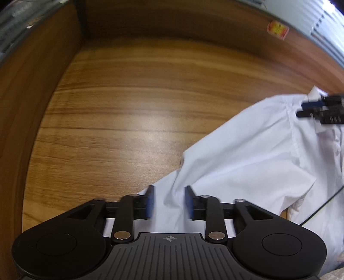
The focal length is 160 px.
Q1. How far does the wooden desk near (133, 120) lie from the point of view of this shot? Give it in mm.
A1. ~212mm

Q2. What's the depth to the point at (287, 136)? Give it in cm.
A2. ~20.2cm

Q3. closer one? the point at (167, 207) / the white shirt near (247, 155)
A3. The point at (167, 207)

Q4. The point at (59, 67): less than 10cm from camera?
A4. No

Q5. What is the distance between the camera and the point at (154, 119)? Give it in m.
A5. ~0.216m

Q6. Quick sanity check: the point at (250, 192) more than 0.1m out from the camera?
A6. Yes

